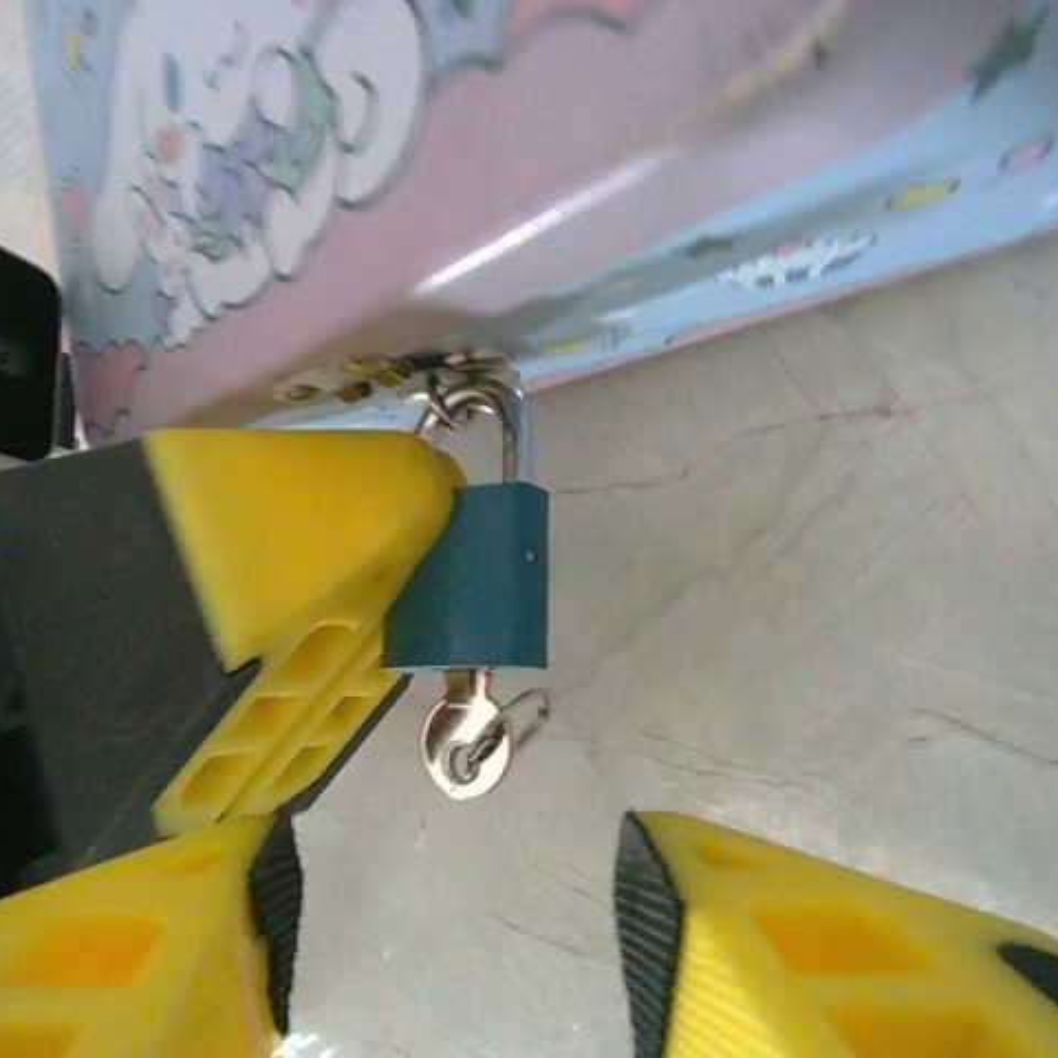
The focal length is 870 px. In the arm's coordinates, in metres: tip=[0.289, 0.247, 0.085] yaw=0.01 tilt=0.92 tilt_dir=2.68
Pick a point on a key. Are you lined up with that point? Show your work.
Key: pixel (466, 748)
Where the gripper would land, going straight down: (805, 715)
Gap right in the image: about -0.019 m
Gap up in the image: about 0.003 m
Image right, in the arm's axes = (cos(yaw), sin(yaw)) = (cos(0.01), sin(0.01)) = (1.000, 0.010)
Image up, in the arm's axes = (-sin(yaw), cos(yaw)) = (-0.010, 1.000)
Move = gap right * image right + gap up * image up = -0.019 * (1.000, 0.010) + 0.003 * (-0.010, 1.000) = (-0.019, 0.003) m
Goal = tip + move = (0.289, 0.247) + (-0.019, 0.003) = (0.270, 0.250) m
Distance to move = sqrt((-0.019)^2 + 0.003^2) = 0.019 m
Lined up (within 0.02 m)? 0.019 < 0.02, so yes
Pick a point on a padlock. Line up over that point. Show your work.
Padlock: pixel (483, 578)
Where the gripper would land, going straight down: (805, 715)
Gap right in the image: about -0.016 m
Gap up in the image: about 0.027 m
Image right, in the arm's axes = (cos(yaw), sin(yaw)) = (cos(0.01), sin(0.01)) = (1.000, 0.010)
Image up, in the arm's axes = (-sin(yaw), cos(yaw)) = (-0.010, 1.000)
Move = gap right * image right + gap up * image up = -0.016 * (1.000, 0.010) + 0.027 * (-0.010, 1.000) = (-0.016, 0.027) m
Goal = tip + move = (0.289, 0.247) + (-0.016, 0.027) = (0.273, 0.274) m
Distance to move = sqrt((-0.016)^2 + 0.027^2) = 0.031 m
Lined up before the move (within 0.02 m)? 0.031 >= 0.02, so no
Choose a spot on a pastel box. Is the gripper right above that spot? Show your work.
Pastel box: pixel (693, 133)
Where the gripper would land, going straight down: (805, 715)
Gap right in the image: about 0.030 m (measured in the arm's xy plane; from this camera angle, the point appears left of the landing spot)
Gap up in the image: about 0.067 m
Image right, in the arm's axes = (cos(yaw), sin(yaw)) = (cos(0.01), sin(0.01)) = (1.000, 0.010)
Image up, in the arm's axes = (-sin(yaw), cos(yaw)) = (-0.010, 1.000)
Move = gap right * image right + gap up * image up = 0.030 * (1.000, 0.010) + 0.067 * (-0.010, 1.000) = (0.029, 0.067) m
Goal = tip + move = (0.289, 0.247) + (0.029, 0.067) = (0.318, 0.314) m
Distance to move = sqrt(0.029^2 + 0.067^2) = 0.073 m
Lined up (within 0.02 m)? 0.073 >= 0.02, so no
